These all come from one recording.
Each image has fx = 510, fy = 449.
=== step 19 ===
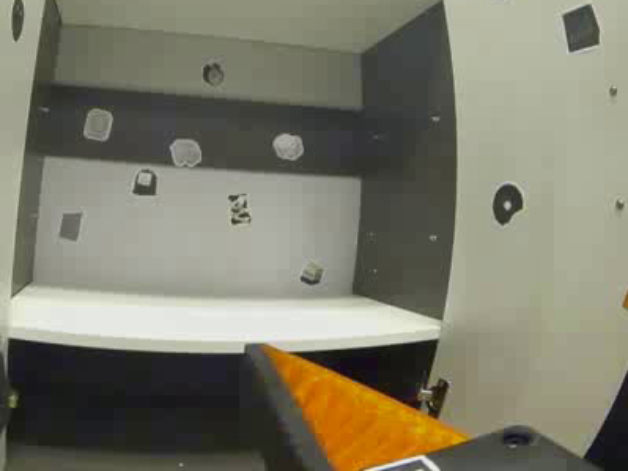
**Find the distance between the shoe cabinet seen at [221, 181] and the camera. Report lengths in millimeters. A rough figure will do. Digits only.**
677

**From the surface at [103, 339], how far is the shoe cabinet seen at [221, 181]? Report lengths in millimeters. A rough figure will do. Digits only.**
331

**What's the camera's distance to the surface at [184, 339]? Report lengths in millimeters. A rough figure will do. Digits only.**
442

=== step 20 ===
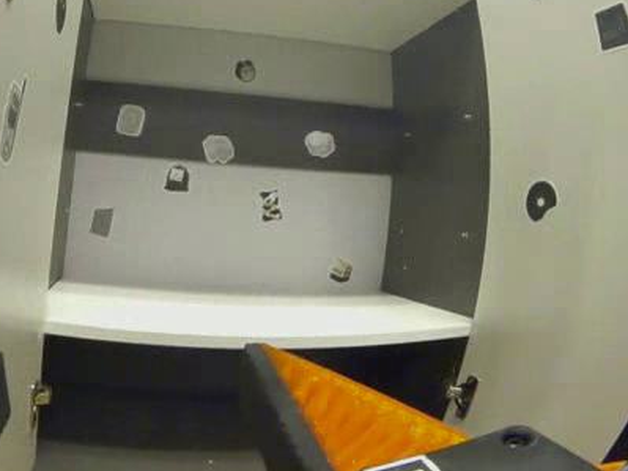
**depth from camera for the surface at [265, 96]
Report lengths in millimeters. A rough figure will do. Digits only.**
672

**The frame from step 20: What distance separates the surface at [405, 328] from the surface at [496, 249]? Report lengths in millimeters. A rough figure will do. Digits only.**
130

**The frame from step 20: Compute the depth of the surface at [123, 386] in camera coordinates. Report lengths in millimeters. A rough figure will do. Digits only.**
685

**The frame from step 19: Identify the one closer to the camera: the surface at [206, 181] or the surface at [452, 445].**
surface at [452, 445]

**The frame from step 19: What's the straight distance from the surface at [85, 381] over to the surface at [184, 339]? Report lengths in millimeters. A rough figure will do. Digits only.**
318

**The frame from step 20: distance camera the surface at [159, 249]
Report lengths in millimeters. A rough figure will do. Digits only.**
659

